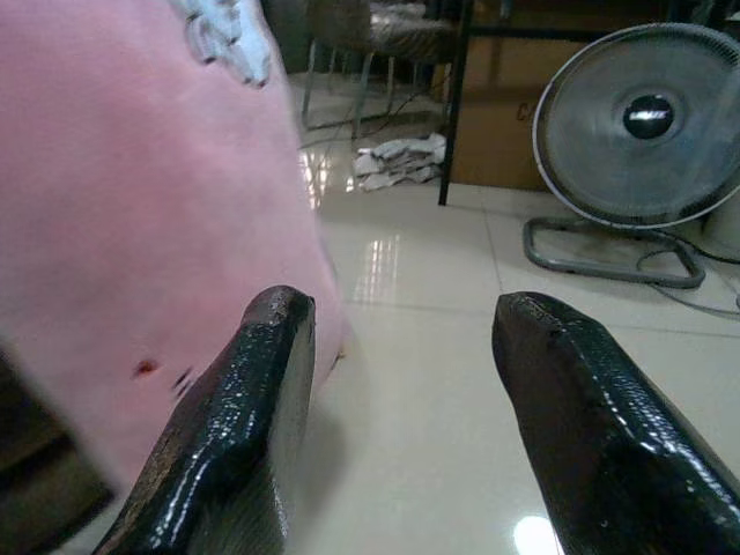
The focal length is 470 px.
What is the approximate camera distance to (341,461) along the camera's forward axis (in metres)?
0.685

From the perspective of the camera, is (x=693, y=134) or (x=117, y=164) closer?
(x=117, y=164)

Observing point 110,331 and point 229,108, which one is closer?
point 110,331

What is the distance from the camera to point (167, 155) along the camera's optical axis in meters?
0.238

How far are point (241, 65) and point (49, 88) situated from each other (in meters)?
0.118

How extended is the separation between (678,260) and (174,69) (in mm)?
1226

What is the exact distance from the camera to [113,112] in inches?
8.32

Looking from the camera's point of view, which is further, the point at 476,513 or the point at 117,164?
the point at 476,513

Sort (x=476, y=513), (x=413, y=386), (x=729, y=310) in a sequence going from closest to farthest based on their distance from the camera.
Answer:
(x=476, y=513) < (x=413, y=386) < (x=729, y=310)

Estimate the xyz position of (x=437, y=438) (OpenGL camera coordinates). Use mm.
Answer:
(109, -252, -719)

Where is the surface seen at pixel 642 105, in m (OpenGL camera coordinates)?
(0.561, 0.342, -0.951)

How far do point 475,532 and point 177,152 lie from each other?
0.592 metres

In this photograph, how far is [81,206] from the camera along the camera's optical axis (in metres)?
0.206

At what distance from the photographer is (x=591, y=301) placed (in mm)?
986

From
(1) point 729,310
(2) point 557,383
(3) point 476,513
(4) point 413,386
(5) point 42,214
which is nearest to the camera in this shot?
(2) point 557,383

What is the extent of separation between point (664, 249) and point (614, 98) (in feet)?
1.359

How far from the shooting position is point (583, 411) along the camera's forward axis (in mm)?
64

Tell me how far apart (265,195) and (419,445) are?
52.0 cm

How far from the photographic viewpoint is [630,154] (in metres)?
0.988

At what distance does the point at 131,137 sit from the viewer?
0.220 meters

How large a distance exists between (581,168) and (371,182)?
62.3 centimetres

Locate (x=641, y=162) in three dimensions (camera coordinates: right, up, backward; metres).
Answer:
(0.577, 0.234, -0.982)

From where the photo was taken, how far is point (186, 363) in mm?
269
